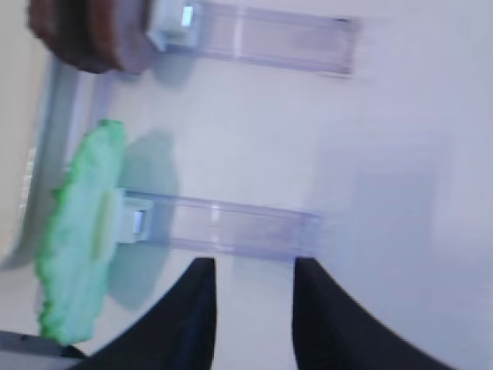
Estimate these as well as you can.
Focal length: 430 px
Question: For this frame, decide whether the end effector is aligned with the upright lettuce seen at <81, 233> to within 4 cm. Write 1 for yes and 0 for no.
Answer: 0

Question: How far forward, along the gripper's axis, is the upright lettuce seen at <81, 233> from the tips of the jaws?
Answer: 9.2 cm.

